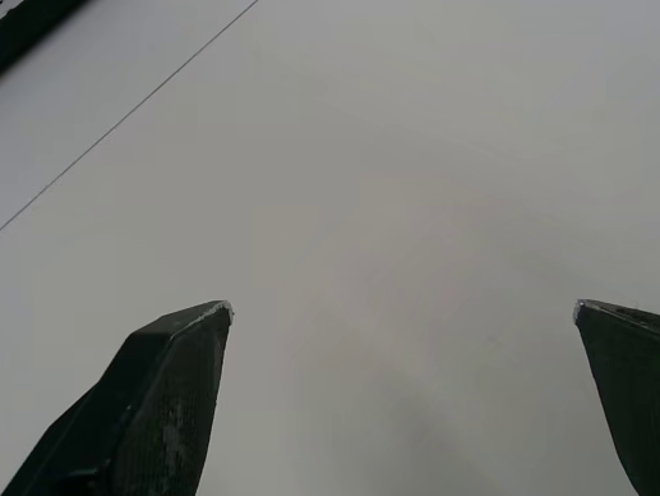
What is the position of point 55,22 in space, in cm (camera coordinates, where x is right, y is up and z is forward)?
(-17.6, 14.4, 33.6)

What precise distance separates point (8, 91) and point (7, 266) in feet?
0.414

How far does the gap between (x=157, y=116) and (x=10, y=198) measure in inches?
3.52

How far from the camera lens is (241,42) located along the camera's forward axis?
10.99 inches

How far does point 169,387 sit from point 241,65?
0.232m

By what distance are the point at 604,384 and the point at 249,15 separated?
0.884 feet

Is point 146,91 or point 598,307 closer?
point 598,307

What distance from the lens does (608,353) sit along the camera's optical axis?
0.282ft

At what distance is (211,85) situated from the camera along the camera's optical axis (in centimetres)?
27.1

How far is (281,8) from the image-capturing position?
0.282 m

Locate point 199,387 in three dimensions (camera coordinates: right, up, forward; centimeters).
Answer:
(-2.1, -2.3, 8.3)

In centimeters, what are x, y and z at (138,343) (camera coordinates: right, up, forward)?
(-2.7, -1.4, 7.3)

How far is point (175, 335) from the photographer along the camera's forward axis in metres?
0.075

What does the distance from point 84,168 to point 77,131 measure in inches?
1.11

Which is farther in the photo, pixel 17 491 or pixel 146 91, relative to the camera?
pixel 146 91

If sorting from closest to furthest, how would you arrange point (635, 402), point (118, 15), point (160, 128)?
1. point (635, 402)
2. point (160, 128)
3. point (118, 15)

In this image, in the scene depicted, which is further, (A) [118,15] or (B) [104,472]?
(A) [118,15]

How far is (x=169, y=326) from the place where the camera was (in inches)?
3.15

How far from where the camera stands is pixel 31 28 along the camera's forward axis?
12.75 inches

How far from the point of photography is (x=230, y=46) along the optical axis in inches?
11.02

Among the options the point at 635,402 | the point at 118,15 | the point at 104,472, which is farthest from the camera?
the point at 118,15

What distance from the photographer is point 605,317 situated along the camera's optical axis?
0.286 ft

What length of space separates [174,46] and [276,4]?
6.3 centimetres
